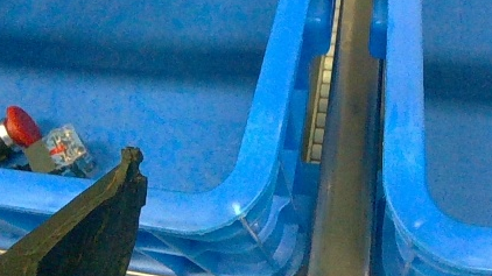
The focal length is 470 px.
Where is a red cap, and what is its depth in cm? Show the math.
Pixel: (23, 131)
Edges: (8, 107), (32, 143)
Size in pixels = √((32 − 8)² + (143 − 107)²) = 43 px
Real size ≈ 3.4 cm
Depth = focal length × real size ÷ size in pixels = 470 × 3.4 ÷ 43 = 37.2 cm
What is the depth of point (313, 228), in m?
0.295
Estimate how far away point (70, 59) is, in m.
0.424
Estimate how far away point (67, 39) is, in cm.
43.8
